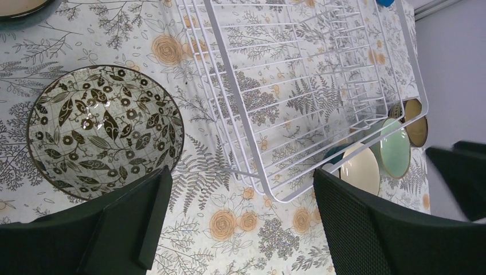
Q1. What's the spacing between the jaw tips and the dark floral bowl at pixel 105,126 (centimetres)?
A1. Distance from the claw tips to the dark floral bowl at pixel 105,126 is estimated at 16.9cm.

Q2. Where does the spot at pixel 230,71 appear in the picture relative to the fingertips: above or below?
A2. The spot at pixel 230,71 appears above the fingertips in the picture.

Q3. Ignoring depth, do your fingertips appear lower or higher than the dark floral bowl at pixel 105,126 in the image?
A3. The fingertips are lower in the image.

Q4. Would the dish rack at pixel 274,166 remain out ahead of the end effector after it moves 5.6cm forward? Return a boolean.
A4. True

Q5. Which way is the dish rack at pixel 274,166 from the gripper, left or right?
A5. For alignment with the dish rack at pixel 274,166, the direction of travel is right.

